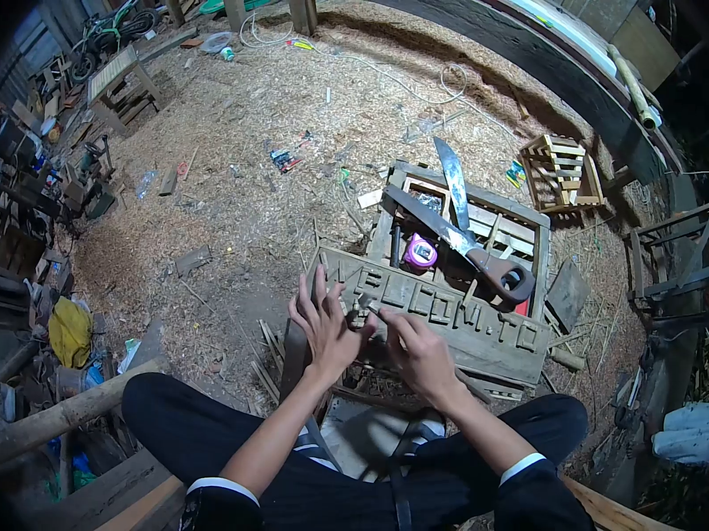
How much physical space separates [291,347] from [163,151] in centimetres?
108.1

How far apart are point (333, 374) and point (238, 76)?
1462mm

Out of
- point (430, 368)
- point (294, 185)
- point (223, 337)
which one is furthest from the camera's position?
point (294, 185)

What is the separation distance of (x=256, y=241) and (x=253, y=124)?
0.540 m

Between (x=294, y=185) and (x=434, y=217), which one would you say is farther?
(x=294, y=185)

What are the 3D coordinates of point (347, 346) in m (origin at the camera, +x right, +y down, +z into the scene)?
(-0.011, 0.126, 0.414)

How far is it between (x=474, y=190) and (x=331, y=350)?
1.419ft

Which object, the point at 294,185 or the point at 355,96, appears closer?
the point at 294,185

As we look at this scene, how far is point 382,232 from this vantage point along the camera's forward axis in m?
0.508

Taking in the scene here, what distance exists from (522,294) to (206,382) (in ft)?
3.068

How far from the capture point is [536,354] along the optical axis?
1.426ft

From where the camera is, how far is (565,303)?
84.0 cm

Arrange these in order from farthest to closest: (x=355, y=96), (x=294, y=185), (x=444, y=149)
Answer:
(x=355, y=96), (x=294, y=185), (x=444, y=149)

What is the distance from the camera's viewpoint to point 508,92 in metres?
0.965

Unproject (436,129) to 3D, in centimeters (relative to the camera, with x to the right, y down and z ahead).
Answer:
(33.7, -56.6, 99.9)

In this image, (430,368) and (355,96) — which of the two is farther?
(355,96)

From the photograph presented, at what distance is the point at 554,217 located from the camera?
0.971 m

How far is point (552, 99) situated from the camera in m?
0.960

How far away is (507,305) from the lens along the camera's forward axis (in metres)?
0.480

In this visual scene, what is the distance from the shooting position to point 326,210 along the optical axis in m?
0.928

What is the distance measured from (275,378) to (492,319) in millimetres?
662

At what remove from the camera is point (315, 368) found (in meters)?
0.407

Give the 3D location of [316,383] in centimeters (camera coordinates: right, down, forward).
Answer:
(-5.8, 18.1, 38.8)
